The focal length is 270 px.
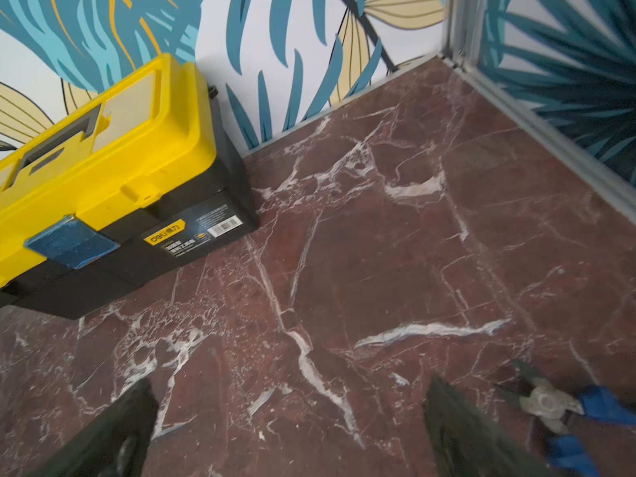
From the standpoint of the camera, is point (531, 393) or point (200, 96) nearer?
point (531, 393)

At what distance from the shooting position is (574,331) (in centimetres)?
23.7

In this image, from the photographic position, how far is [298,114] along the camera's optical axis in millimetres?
470

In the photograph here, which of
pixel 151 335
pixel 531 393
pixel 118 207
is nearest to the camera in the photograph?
pixel 531 393

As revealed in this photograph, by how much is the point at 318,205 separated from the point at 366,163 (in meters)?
0.082

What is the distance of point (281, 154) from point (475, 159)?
0.848ft

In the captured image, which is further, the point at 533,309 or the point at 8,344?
the point at 8,344

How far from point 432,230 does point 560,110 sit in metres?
0.222

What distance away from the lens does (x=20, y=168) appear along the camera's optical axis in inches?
11.28

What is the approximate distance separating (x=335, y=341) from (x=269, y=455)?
112 millimetres

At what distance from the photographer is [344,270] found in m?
0.313

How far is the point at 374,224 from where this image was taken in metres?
0.328

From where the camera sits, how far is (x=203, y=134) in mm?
245

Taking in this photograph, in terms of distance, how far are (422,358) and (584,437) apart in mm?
102

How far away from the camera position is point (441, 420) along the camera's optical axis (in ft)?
0.298

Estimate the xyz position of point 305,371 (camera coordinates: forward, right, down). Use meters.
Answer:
(0.274, -0.013, 0.123)

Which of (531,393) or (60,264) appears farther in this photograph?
(60,264)

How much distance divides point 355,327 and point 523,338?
0.441 ft

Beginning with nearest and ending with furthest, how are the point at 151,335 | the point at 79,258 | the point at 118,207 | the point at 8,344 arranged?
the point at 118,207, the point at 79,258, the point at 151,335, the point at 8,344

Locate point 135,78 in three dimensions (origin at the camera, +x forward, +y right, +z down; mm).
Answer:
(291, -209, -171)

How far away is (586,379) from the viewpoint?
0.222 meters

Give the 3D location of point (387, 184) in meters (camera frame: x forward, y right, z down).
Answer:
(0.348, 0.083, -0.062)

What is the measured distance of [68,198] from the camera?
23.6 centimetres
